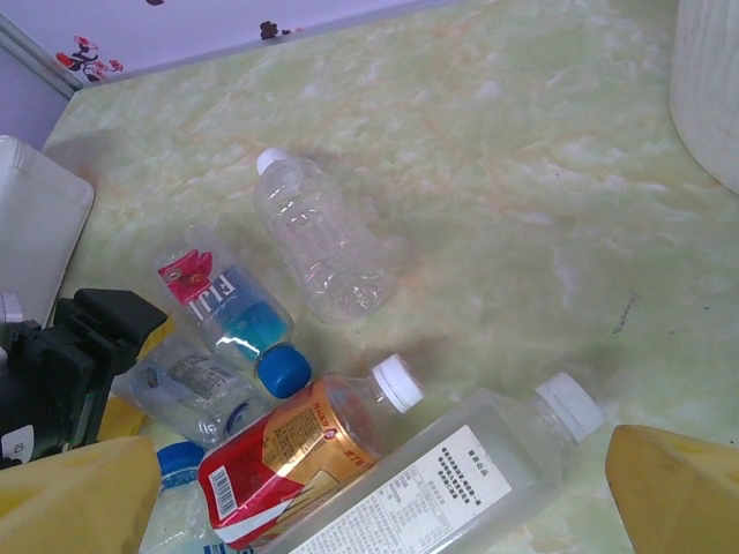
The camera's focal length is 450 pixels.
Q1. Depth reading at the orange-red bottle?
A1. 23 cm.

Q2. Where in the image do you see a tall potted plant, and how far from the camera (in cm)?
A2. There isn't a tall potted plant in this view.

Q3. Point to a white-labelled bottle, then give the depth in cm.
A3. (x=427, y=496), 20 cm

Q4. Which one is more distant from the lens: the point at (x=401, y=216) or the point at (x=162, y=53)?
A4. The point at (x=162, y=53).

